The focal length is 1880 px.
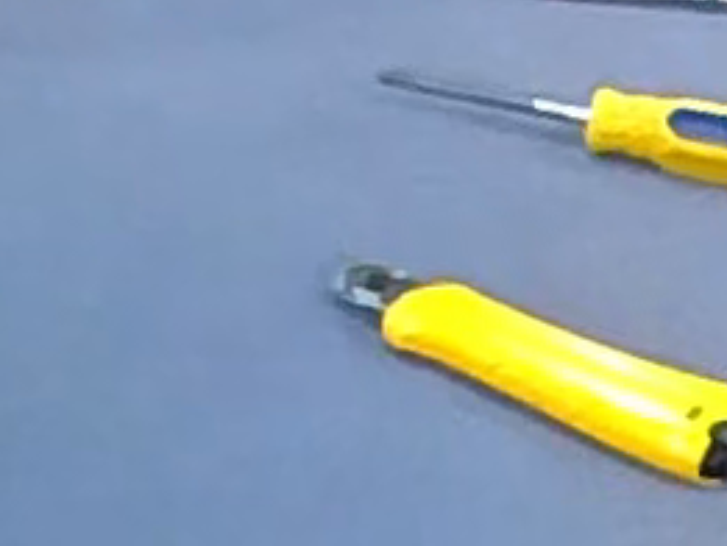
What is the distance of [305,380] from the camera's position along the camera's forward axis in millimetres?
632

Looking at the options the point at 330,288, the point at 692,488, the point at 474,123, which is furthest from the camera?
the point at 474,123

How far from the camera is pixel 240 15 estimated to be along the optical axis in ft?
2.603

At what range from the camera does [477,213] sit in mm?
702

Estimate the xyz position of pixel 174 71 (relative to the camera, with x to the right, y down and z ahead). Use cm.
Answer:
(-7.6, -8.1, 75.8)

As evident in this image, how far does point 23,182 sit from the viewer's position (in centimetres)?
70.6

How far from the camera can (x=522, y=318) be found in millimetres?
630

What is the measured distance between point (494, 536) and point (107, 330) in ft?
0.521

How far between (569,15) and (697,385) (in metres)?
0.249

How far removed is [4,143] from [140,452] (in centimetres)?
16.5

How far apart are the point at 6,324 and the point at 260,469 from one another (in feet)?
0.364

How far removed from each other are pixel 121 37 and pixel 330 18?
8.6 centimetres

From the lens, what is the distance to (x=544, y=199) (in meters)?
0.711

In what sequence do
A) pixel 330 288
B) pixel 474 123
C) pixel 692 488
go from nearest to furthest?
pixel 692 488 < pixel 330 288 < pixel 474 123

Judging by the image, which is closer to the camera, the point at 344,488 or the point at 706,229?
the point at 344,488

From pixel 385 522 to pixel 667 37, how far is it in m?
0.293

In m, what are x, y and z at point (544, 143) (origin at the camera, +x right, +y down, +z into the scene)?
(0.071, -0.050, 0.729)

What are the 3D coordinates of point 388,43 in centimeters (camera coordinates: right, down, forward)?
(1.0, -9.5, 77.4)

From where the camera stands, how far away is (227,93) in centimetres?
74.8

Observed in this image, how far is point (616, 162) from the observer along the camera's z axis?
0.720m

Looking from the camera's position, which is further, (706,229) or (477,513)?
(706,229)

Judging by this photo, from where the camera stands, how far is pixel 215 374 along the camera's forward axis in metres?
0.637

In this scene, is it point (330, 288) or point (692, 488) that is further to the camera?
point (330, 288)
